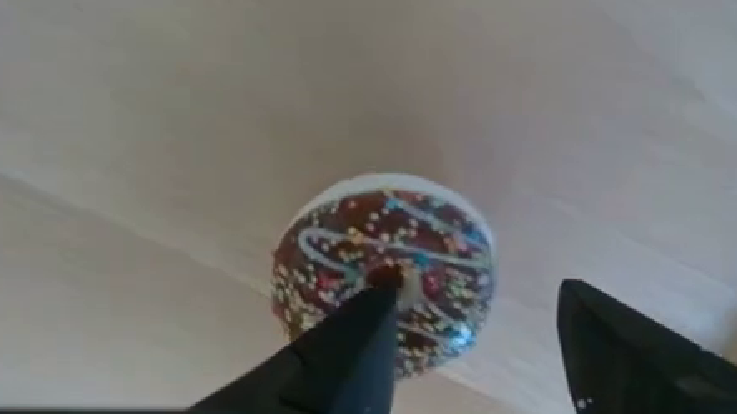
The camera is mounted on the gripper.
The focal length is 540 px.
1. Not the pixel distance, the real one: how far is point [498, 361] from point [383, 188]? Report lengths in meters.
Going straight from point [498, 361] to point [383, 188] covers 0.065 m.
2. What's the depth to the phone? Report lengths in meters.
I can't spot any phone.
3. Check whether the camera can see a mini brown sprinkled donut. Yes or no?
yes
